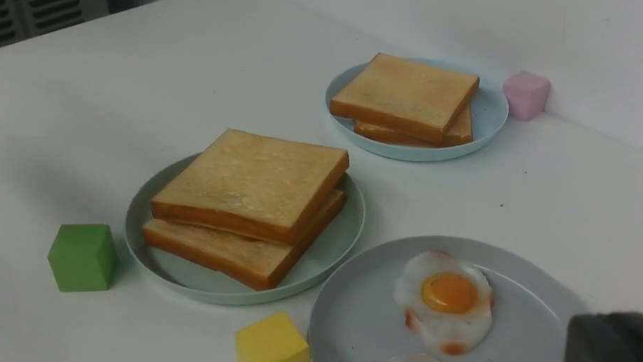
Which is closer to the camera if you compare the spot at (289, 277) and the yellow cube seen at (273, 353)? Answer: The yellow cube seen at (273, 353)
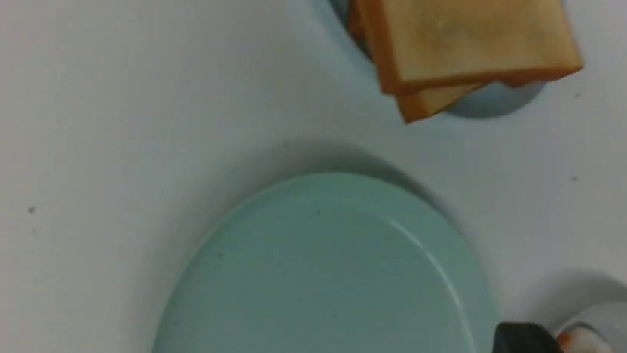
Which is closer to the camera if you compare the spot at (494, 311) and the spot at (174, 345)? Answer: The spot at (174, 345)
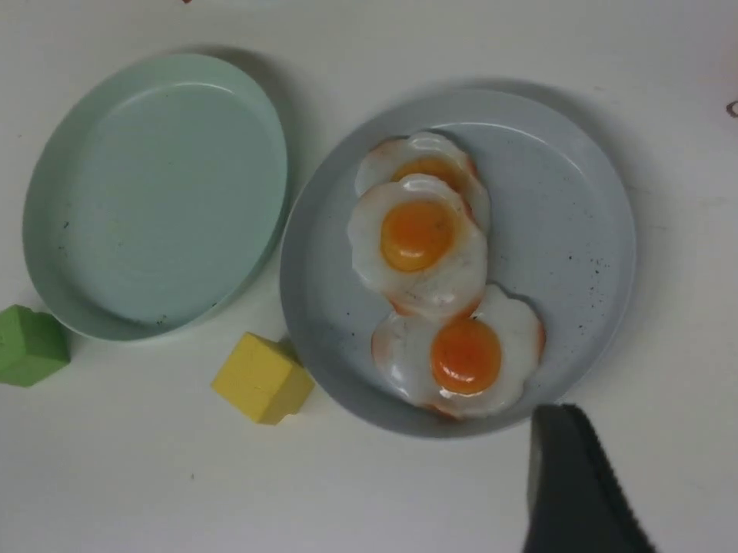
Which is closer to the camera if you compare the green cube seen at (19, 346) and the yellow cube seen at (262, 376)? Answer: The yellow cube
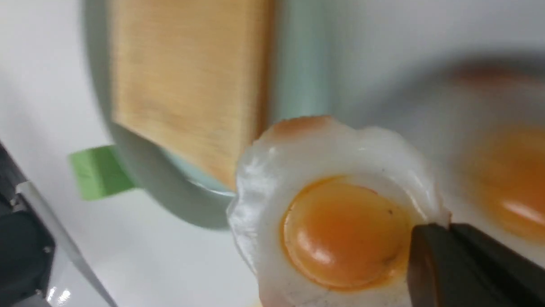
Which is closer to the camera if you compare the spot at (300, 20) and the spot at (434, 207)? Answer: The spot at (434, 207)
